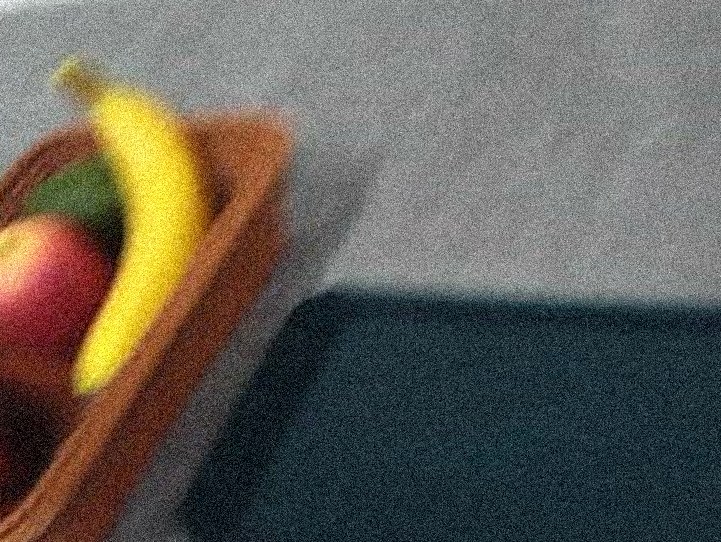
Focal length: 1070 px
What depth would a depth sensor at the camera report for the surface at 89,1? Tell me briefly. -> Roughly 96.7 centimeters from the viewpoint.
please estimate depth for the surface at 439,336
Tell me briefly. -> About 50.8 centimeters from the camera.
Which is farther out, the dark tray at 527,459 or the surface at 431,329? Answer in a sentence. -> The surface at 431,329 lies farther out.
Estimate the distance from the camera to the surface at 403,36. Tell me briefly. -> About 72.4 centimeters.
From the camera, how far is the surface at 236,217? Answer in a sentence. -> The camera is 53.4 centimeters from the surface at 236,217.
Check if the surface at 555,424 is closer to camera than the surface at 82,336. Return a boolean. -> true
